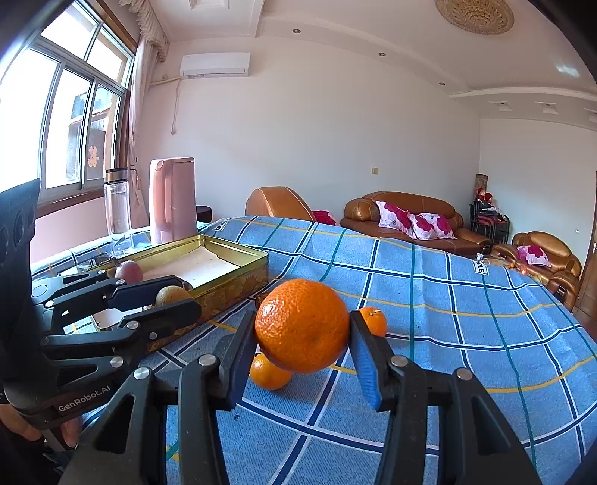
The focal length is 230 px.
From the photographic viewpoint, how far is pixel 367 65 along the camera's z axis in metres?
2.19

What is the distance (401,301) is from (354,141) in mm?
2756

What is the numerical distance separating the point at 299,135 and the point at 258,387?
8.833 feet

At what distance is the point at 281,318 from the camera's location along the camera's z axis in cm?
9.7

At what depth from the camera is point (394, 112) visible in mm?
2534

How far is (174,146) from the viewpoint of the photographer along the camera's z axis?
2.07 metres

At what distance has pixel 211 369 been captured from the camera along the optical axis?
0.07m

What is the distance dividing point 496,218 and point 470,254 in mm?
1067

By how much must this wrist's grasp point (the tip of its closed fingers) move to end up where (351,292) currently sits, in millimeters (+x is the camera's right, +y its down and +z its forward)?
(80, 21, 234)

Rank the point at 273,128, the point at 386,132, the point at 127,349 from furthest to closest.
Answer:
the point at 386,132, the point at 273,128, the point at 127,349

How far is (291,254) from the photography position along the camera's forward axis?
464mm

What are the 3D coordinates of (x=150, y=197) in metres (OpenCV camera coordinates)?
(-0.385, -0.151, 0.481)

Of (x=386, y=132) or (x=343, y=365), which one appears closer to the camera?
(x=343, y=365)

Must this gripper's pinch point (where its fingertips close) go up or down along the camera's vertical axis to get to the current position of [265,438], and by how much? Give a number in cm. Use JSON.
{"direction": "down", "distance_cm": 10.2}

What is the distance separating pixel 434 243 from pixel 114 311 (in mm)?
2735

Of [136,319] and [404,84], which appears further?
[404,84]

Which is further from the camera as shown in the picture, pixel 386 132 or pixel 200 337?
pixel 386 132

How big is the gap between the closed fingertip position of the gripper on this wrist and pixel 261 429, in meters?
0.10

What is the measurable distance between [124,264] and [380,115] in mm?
3216

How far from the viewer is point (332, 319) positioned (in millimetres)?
98

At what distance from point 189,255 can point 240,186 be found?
222.0 cm

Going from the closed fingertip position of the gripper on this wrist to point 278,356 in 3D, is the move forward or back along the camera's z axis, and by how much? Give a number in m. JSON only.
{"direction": "back", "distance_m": 0.035}

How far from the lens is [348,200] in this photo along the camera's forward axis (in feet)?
9.26

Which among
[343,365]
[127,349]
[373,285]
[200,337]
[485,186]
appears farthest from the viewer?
[485,186]

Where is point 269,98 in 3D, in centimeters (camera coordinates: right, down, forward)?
(-36.4, -180.9, 214.8)

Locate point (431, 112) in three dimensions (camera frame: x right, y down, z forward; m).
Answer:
(2.041, -2.272, 2.628)

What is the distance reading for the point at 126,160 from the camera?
1653 mm
